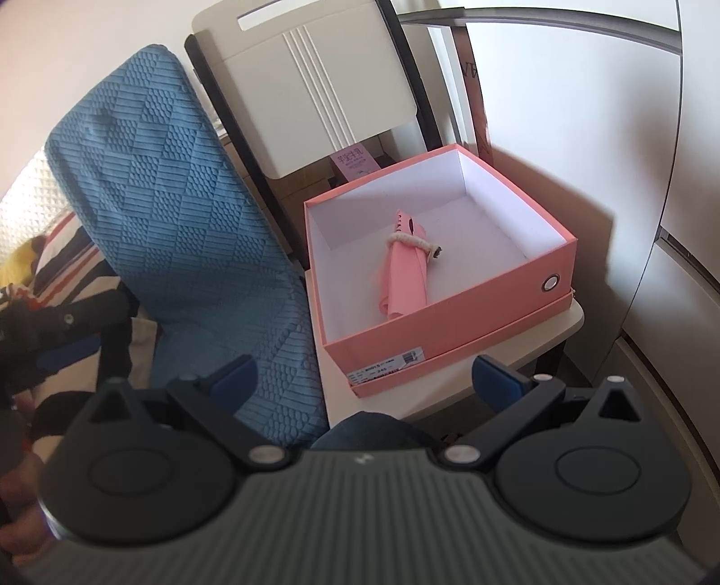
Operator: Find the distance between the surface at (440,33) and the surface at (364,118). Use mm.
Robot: 207 millimeters
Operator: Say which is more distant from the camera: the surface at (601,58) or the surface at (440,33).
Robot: the surface at (440,33)
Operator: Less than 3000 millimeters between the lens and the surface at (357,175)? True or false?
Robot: true
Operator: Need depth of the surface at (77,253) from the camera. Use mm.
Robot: 894 millimeters
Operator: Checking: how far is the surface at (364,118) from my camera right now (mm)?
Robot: 543 millimeters
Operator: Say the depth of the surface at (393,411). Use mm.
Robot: 388 millimeters
